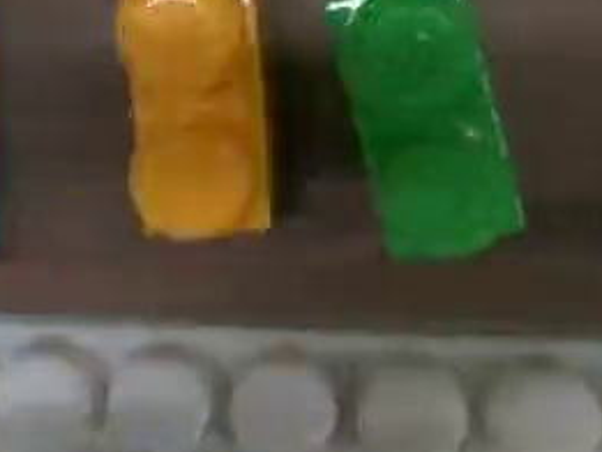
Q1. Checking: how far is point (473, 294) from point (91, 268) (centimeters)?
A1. Just about 10.8 cm.

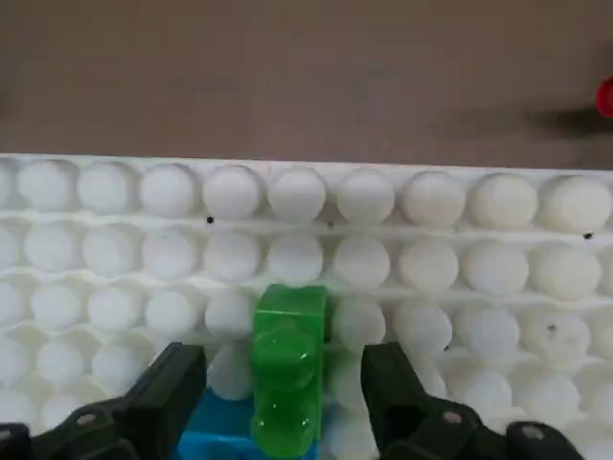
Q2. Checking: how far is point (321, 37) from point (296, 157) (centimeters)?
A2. Just about 6.3 cm.

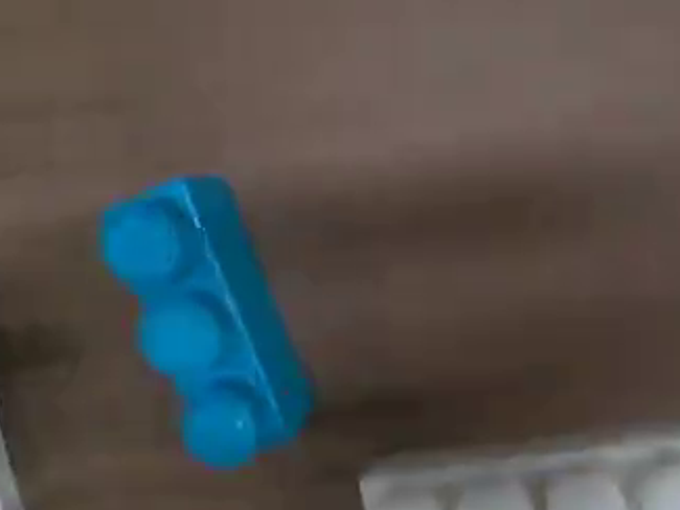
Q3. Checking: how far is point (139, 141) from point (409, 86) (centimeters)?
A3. Just about 10.1 cm.

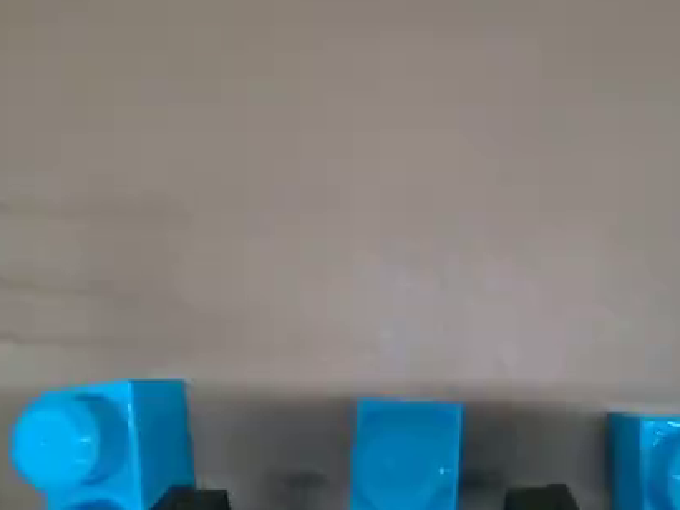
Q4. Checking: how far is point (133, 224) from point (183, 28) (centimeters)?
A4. Just about 7.9 cm.

